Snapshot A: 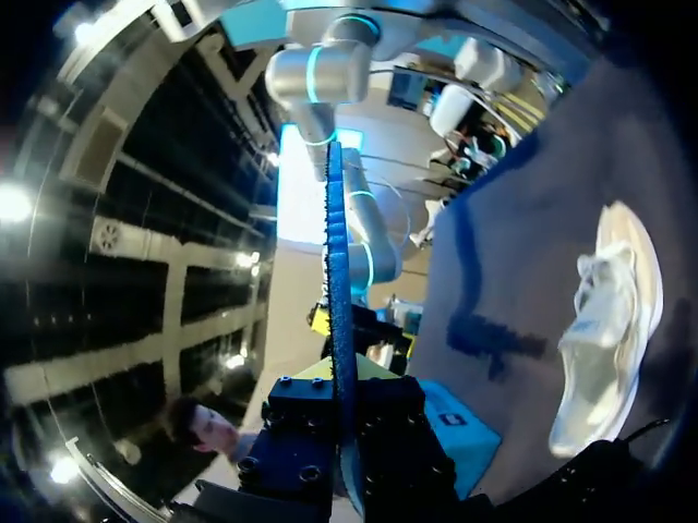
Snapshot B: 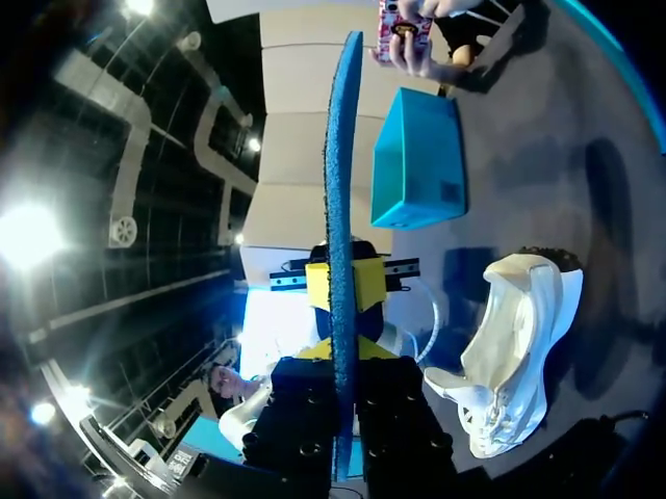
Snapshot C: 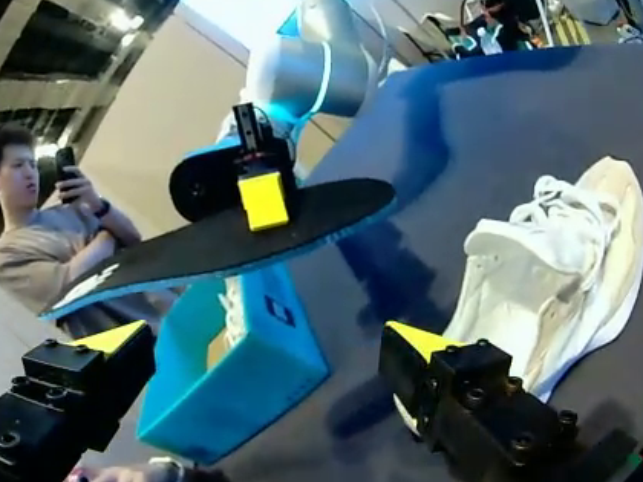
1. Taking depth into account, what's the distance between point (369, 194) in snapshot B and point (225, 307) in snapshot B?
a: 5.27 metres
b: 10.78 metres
a
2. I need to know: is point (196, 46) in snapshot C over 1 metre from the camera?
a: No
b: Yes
b
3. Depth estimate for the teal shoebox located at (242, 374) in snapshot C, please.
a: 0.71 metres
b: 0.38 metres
b
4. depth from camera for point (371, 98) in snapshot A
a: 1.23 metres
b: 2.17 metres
b
